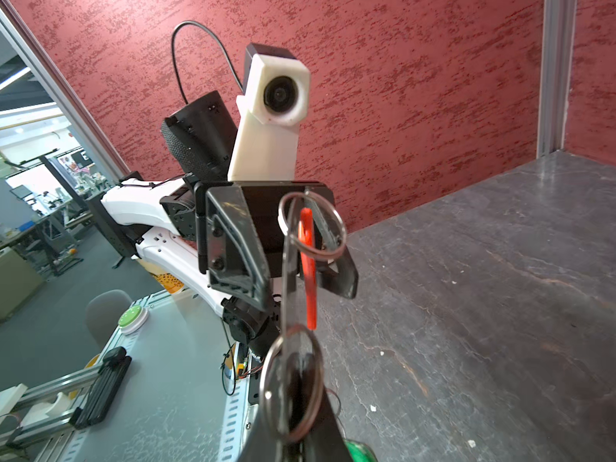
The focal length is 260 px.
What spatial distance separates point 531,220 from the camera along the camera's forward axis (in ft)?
1.771

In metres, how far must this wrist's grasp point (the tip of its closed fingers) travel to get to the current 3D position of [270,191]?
0.116

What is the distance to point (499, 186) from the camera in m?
0.651

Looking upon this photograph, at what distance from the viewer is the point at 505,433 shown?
32.1 centimetres

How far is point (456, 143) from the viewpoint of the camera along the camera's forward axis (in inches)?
27.18

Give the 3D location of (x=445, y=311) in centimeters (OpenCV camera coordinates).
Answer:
(22.8, 12.6, 45.9)

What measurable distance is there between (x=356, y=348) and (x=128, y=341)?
2.132 ft

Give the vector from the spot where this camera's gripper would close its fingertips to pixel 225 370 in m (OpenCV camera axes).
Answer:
(-0.159, 0.214, 0.421)

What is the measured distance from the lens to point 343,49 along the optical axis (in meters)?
0.560

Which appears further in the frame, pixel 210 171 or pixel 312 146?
pixel 312 146

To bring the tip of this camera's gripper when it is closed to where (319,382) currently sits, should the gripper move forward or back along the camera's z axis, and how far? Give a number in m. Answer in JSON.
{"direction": "back", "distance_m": 0.018}

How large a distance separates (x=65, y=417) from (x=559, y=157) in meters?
1.253

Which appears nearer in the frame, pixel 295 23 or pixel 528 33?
pixel 295 23

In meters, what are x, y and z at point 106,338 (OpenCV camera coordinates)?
(-0.798, 0.400, 0.978)

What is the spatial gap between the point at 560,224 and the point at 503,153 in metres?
0.281

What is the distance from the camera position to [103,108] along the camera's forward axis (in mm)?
563

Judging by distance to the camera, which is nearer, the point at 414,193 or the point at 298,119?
the point at 298,119

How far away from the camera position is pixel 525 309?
41.7cm

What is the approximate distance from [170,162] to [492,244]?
739 millimetres

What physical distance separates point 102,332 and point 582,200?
4.826 ft

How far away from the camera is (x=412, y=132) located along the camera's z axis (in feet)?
2.176

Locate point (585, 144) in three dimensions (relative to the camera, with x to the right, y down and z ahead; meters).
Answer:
(0.627, -0.184, 0.634)

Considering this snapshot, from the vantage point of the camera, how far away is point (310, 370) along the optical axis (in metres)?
0.082

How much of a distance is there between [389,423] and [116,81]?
31.16 inches

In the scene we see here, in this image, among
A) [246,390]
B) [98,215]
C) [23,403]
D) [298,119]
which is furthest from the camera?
[23,403]

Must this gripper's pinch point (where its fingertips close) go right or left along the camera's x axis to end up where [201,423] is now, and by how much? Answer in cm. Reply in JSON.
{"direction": "left", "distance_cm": 18.0}

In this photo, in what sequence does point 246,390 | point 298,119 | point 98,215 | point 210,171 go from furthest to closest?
point 246,390
point 98,215
point 210,171
point 298,119
